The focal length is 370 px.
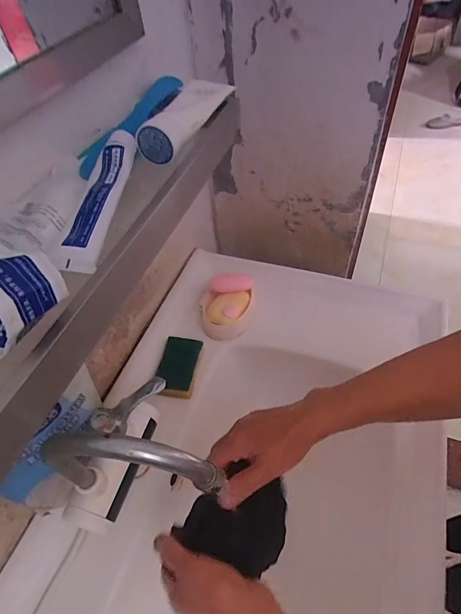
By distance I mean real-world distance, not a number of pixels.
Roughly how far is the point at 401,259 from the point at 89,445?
1.80 m

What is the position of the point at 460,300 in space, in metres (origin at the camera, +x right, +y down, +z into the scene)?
(1.019, -0.029, 1.626)

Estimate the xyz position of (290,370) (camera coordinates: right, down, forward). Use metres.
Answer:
(0.102, 0.108, 0.625)

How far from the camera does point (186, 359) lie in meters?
0.60

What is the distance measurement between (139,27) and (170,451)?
434mm

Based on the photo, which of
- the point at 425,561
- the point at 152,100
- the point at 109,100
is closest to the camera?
the point at 109,100

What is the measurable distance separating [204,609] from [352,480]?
425mm

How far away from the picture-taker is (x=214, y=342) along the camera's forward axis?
0.63m

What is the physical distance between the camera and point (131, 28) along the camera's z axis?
15.51 inches

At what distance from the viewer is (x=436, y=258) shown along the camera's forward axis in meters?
1.76

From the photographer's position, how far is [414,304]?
2.083 ft

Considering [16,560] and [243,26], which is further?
[243,26]

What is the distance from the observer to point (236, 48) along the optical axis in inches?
20.14

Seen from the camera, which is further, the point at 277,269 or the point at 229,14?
the point at 277,269

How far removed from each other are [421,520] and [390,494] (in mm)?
58

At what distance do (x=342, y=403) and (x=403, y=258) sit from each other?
1608mm

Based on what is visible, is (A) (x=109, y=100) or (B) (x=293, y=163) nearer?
(A) (x=109, y=100)

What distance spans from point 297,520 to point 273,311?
0.37 meters

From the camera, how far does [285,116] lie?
0.57m

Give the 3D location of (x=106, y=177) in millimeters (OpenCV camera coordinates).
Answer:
(-115, -120, 342)

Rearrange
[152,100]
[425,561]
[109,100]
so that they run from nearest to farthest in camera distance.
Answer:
1. [109,100]
2. [152,100]
3. [425,561]

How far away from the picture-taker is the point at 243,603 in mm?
312

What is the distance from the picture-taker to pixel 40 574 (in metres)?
0.43
